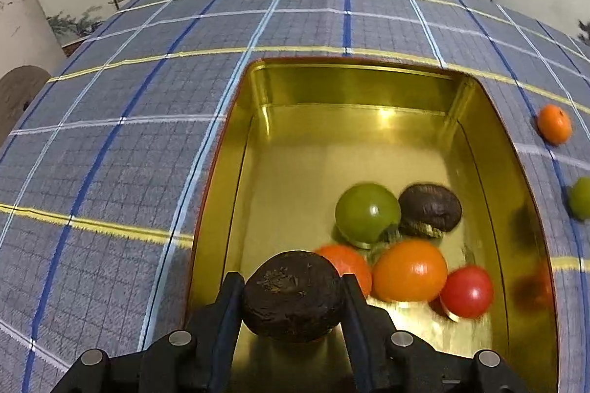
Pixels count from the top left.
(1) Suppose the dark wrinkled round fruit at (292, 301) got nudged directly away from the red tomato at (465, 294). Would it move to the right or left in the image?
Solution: left
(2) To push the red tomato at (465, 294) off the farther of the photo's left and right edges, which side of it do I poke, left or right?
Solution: right
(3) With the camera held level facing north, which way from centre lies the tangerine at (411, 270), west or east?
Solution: east
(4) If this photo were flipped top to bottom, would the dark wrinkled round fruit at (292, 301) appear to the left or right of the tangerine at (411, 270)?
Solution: left
